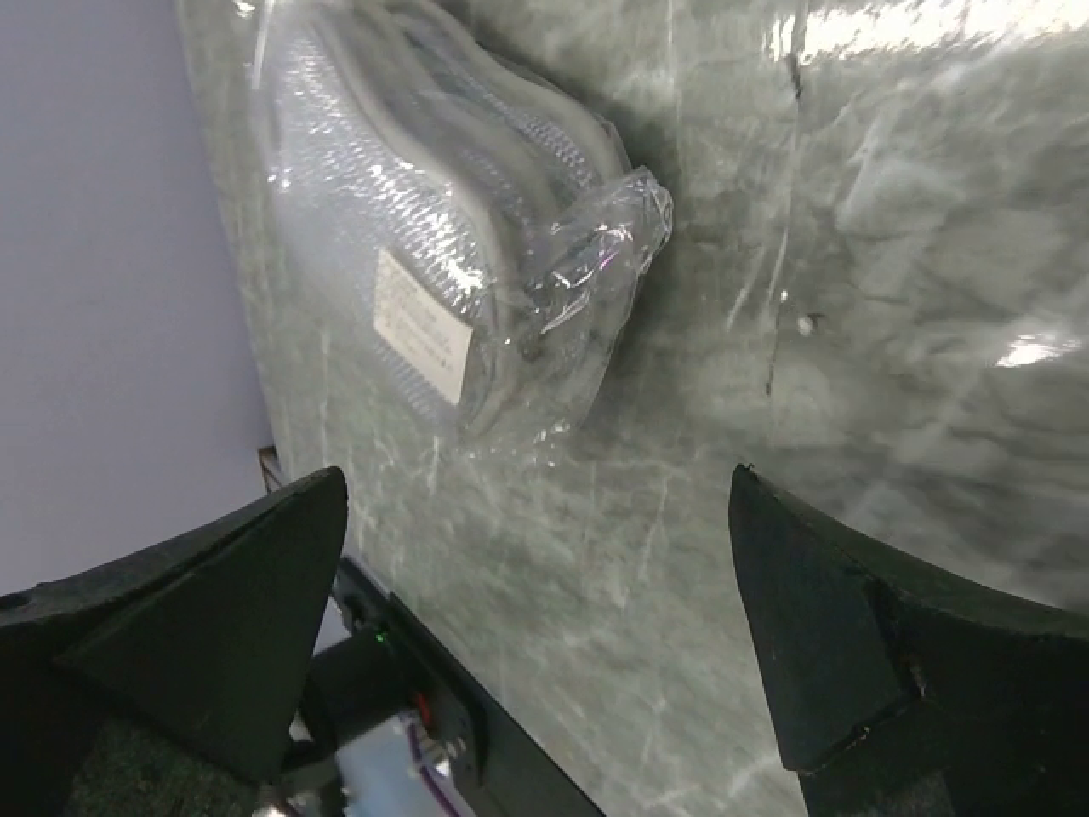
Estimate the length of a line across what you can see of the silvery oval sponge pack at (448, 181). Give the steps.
Physical size ≈ 9.2 cm
Edges: (350, 323), (525, 72)
Size in the image = √((525 - 350)² + (323 - 72)²) = 306 px
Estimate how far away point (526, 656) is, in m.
0.33
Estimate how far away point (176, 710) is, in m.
0.09
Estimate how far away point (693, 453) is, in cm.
19.8
